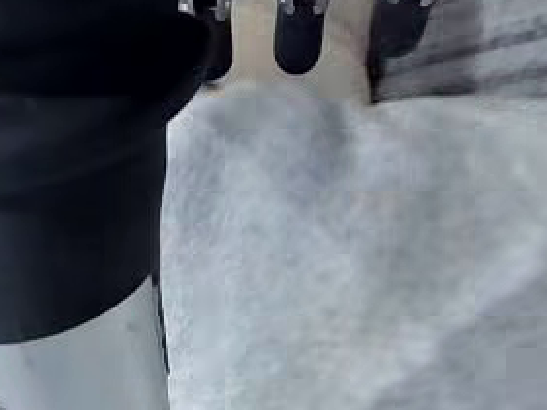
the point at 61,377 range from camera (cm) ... 6.4
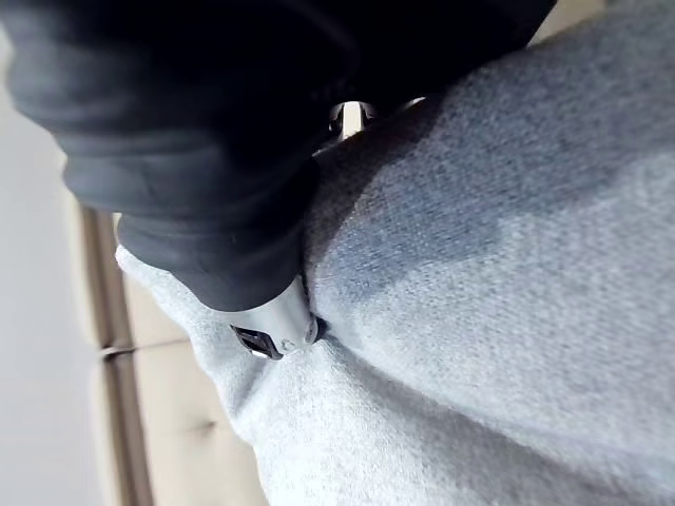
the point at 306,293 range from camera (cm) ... 7.9
